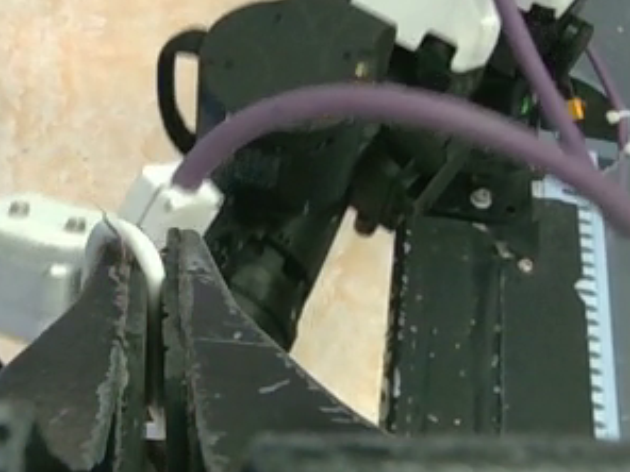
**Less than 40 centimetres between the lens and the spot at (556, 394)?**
nope

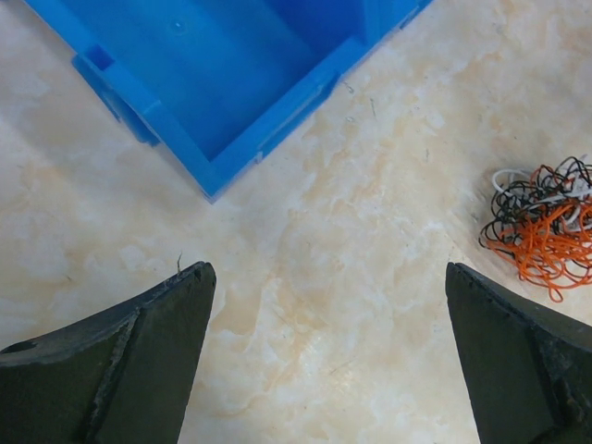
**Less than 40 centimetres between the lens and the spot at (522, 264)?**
yep

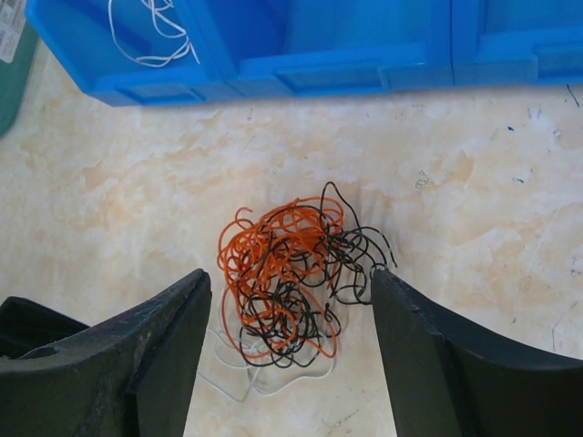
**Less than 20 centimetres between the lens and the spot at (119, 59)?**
nope

